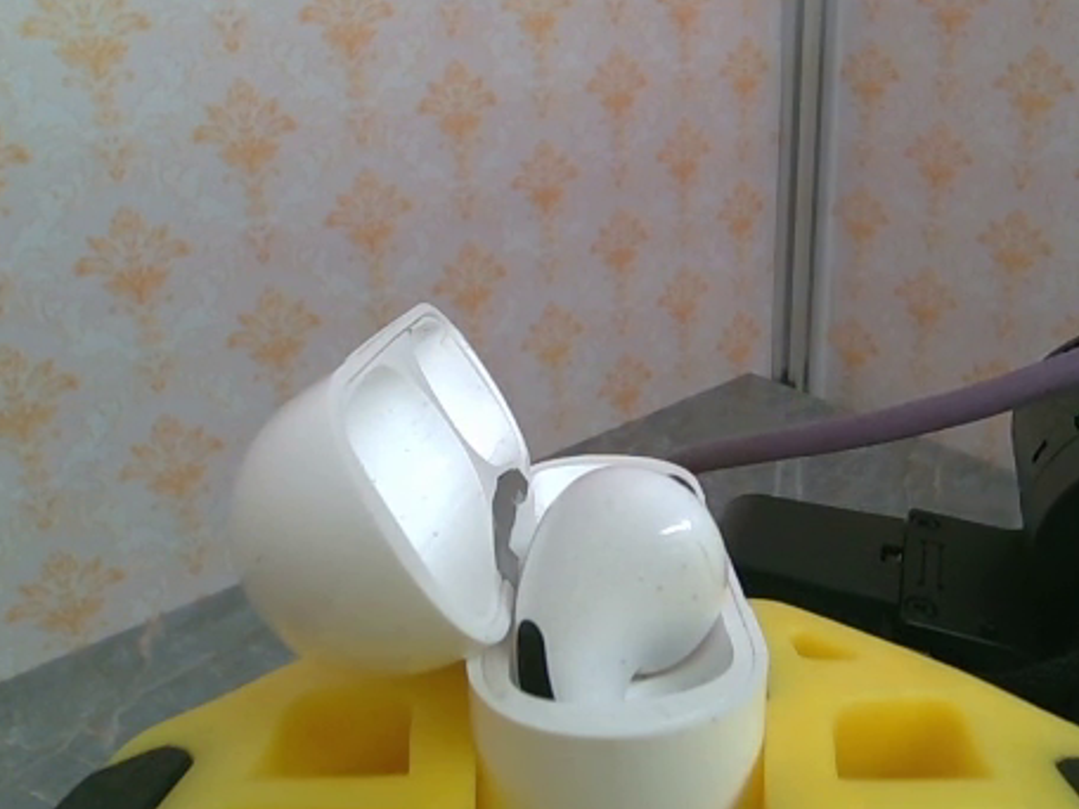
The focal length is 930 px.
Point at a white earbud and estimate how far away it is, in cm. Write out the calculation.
Location: (623, 590)
Edge pixels: (519, 585), (727, 585)
Apparent size = 727 - 519 = 208 px
Real size: about 1.6 cm
Depth = focal length * real size / apparent size = 930 * 1.6 / 208 = 7.2 cm
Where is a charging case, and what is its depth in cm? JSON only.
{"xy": [365, 554], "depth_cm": 6.0}
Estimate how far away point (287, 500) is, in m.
0.060
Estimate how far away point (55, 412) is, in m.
0.504
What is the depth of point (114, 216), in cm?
50.1
